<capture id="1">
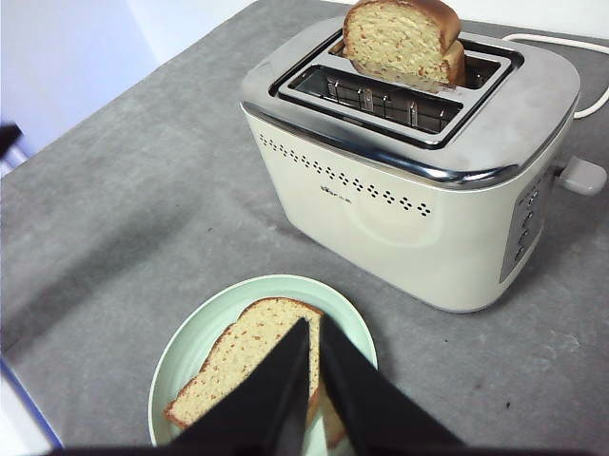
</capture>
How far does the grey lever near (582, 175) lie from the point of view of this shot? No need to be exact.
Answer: 307 mm
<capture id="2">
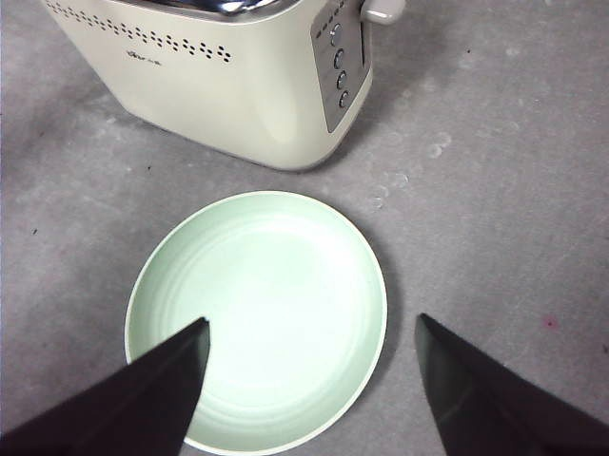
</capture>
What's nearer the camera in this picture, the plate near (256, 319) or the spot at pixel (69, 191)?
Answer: the plate near (256, 319)
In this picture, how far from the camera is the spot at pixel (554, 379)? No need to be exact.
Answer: 296 mm
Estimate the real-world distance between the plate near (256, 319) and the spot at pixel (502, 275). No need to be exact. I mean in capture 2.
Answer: 195 mm
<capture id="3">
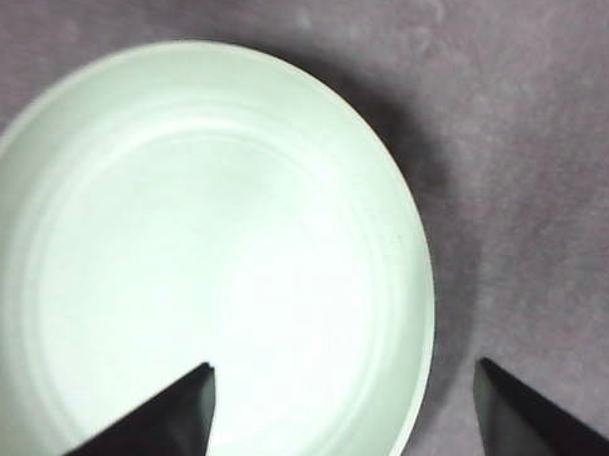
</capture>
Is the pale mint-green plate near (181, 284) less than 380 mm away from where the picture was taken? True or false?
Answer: true
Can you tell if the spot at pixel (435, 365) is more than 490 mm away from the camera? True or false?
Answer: false
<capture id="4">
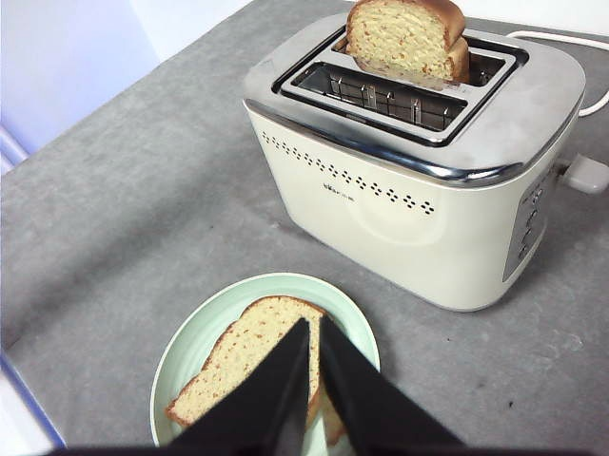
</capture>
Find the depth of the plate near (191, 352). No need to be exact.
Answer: 413 mm
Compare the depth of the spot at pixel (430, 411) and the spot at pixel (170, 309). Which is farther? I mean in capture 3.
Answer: the spot at pixel (170, 309)
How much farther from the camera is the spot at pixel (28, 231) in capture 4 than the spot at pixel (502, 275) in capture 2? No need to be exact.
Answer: 268 mm
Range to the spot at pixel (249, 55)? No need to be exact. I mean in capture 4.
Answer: 794 mm
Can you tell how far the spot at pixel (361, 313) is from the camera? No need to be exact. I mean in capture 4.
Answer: 388 mm
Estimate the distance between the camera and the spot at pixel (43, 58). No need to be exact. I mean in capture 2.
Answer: 536 mm
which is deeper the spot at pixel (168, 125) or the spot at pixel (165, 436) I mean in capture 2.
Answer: the spot at pixel (168, 125)
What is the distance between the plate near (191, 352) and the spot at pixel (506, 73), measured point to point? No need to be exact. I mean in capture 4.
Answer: 358 mm
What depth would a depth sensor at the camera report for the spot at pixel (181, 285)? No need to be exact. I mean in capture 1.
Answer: 485 mm
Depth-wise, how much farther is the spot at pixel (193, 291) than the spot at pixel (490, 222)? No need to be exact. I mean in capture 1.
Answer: 193 mm
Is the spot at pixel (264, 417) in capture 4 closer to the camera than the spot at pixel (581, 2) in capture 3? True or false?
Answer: true
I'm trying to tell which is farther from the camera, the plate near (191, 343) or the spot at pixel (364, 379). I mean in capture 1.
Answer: the plate near (191, 343)
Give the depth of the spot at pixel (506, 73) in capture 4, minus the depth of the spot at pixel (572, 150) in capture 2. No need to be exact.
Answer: -70 mm
